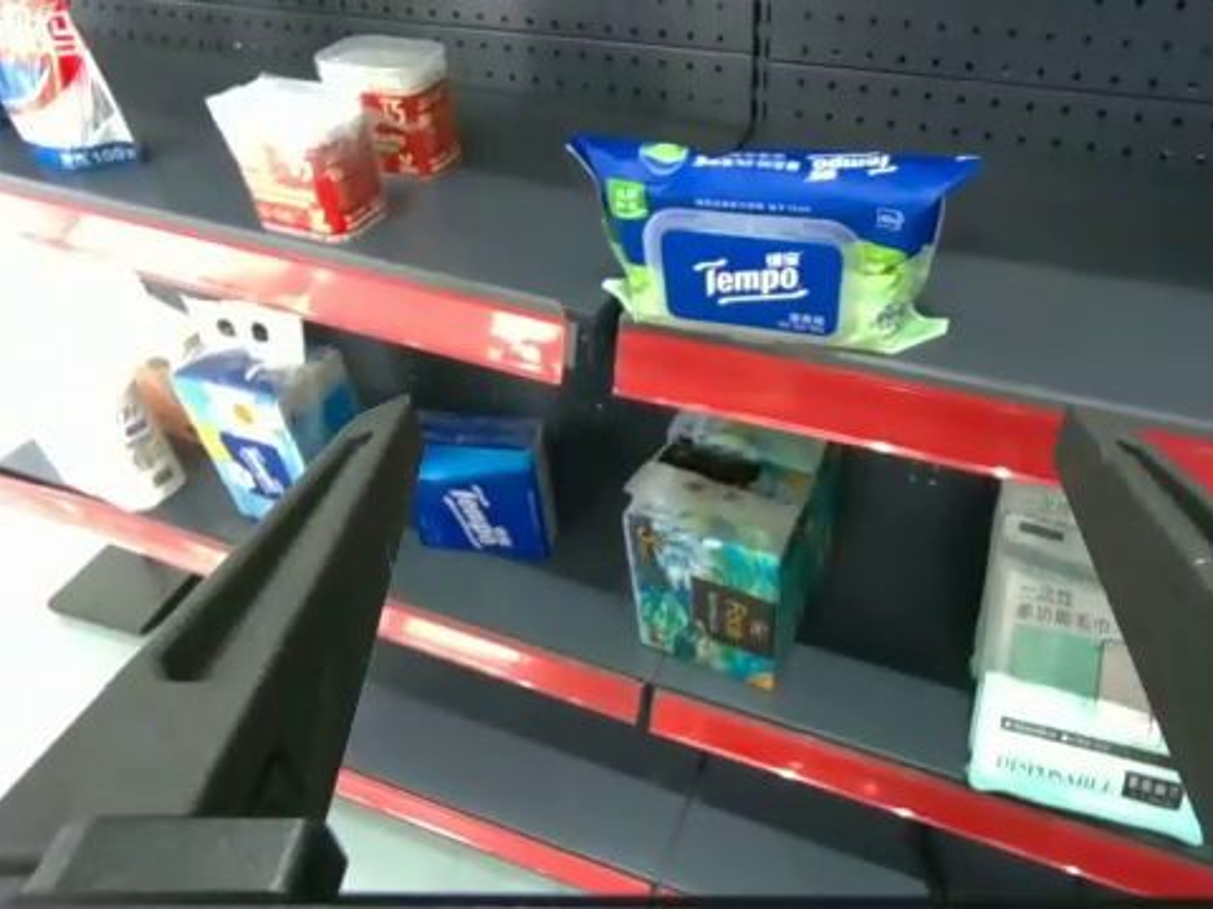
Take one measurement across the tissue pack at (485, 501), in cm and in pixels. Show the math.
Actual span ≈ 13.1 cm
Edge pixels: (482, 549), (491, 418)
Span in pixels = √((491 - 482)² + (549 - 418)²) = 131 px
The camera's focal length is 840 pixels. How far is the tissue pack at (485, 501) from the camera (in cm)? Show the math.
Depth = focal length · actual span / span in pixels = 840 · 13.1 / 131 = 84.0 cm
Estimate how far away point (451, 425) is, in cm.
79.2
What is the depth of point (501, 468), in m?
0.75
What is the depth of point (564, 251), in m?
0.53
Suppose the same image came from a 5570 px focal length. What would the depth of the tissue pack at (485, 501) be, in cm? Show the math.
Depth = focal length · actual span / span in pixels = 5570 · 13.1 / 131 = 557.0 cm
